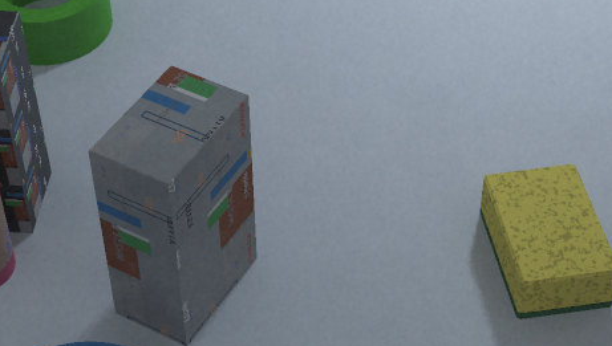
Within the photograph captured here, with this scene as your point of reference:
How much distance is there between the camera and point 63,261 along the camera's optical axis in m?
1.03

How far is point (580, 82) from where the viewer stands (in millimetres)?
1168

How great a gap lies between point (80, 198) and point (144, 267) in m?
0.16

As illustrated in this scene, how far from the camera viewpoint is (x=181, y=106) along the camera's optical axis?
90.6 centimetres

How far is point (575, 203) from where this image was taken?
3.330 ft

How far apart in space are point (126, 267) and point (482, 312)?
10.14 inches

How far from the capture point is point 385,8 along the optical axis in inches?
48.82

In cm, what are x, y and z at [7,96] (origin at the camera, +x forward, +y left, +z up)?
(96.3, 20.9, 5.4)

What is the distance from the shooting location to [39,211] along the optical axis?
1067 millimetres

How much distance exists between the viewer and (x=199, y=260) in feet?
3.09

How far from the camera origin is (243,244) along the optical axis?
39.37 inches

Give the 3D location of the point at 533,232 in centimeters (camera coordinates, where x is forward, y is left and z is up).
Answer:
(99.5, -16.3, -4.3)

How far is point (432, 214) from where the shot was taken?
3.491 feet

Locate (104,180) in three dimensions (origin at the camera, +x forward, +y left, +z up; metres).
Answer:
(0.892, 0.131, -0.005)
